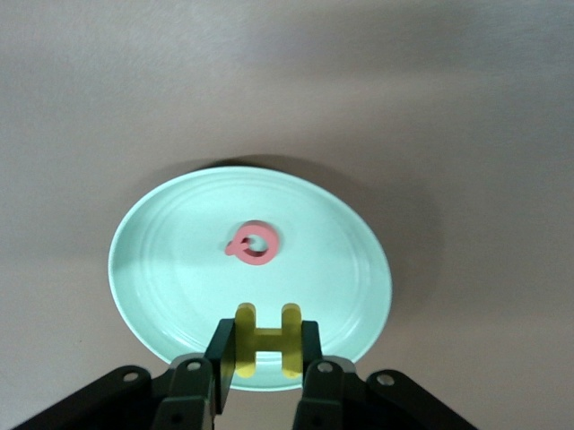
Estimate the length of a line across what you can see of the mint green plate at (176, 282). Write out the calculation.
True size ≈ 18.9 cm
Edges: (108, 265), (386, 263)
Size in the image = √((386 − 108)² + (265 − 263)²) = 278 px
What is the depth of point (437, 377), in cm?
31.1
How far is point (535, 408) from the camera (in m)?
0.32
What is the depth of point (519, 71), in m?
0.19
